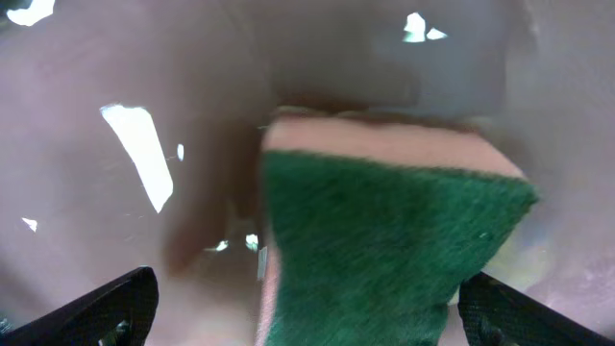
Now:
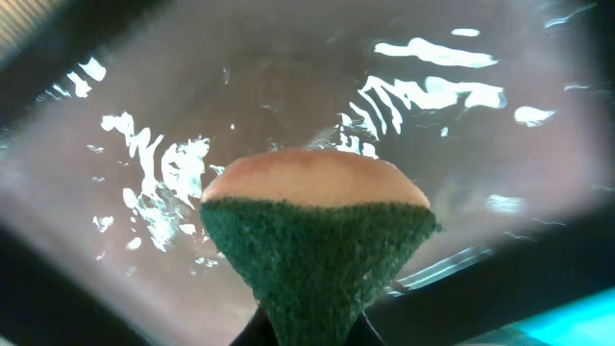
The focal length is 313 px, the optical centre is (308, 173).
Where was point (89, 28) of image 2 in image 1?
out of view
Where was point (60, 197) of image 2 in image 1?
out of view
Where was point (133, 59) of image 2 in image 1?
out of view
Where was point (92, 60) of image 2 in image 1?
out of view
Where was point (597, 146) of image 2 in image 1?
out of view
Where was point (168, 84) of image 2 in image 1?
[194, 20]
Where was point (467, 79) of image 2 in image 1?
out of view
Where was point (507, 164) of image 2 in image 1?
out of view
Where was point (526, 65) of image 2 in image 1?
out of view
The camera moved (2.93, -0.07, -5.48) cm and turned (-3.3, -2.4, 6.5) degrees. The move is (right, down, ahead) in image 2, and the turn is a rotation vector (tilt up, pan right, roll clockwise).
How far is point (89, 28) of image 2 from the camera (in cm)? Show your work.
In image 1: out of view, so can't triangulate
Depth by eye ≈ 11.8 cm
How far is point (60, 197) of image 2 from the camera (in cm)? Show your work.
In image 1: out of view, so can't triangulate
Depth by eye ≈ 15.0 cm
